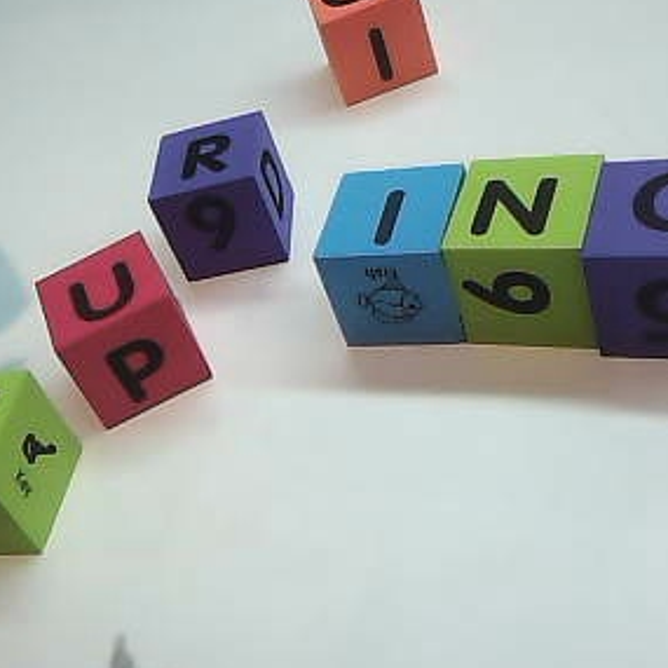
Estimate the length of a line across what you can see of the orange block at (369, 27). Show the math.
Real size: about 5.1 cm
Opposite edges: (324, 44), (421, 8)
Size in pixels = sqrt((421 - 324)^2 + (44 - 8)^2) = 103 px
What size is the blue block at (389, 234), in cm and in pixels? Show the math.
Real size: about 7.0 cm
Opposite edges: (389, 169), (389, 343)
Size in pixels = 343 - 169 = 174 px
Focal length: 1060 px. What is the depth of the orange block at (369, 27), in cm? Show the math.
Depth = focal length * real size / size in pixels = 1060 * 5.1 / 103 = 52.5 cm
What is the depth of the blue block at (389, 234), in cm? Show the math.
Depth = focal length * real size / size in pixels = 1060 * 7.0 / 174 = 42.6 cm
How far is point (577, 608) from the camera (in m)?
0.324
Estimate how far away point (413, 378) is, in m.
0.413
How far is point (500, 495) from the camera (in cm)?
36.2
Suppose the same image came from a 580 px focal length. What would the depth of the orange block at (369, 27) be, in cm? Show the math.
Depth = focal length * real size / size in pixels = 580 * 5.1 / 103 = 28.7 cm
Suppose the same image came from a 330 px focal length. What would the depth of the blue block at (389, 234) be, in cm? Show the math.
Depth = focal length * real size / size in pixels = 330 * 7.0 / 174 = 13.3 cm
